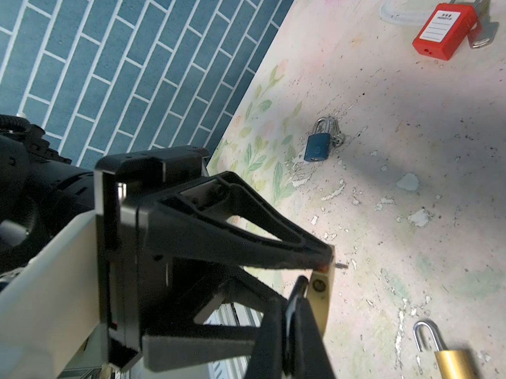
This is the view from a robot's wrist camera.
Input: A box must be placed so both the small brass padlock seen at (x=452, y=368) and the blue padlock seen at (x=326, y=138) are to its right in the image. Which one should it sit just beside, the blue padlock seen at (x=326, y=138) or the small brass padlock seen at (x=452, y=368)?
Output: The blue padlock
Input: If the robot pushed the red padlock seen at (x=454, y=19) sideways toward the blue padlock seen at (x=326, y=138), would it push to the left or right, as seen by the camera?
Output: Left
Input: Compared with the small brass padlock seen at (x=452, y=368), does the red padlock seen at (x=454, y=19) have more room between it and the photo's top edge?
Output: No
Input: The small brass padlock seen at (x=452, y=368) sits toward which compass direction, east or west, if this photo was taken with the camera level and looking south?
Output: West
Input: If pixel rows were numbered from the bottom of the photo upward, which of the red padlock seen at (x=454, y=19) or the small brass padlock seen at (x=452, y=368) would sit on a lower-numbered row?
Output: The small brass padlock
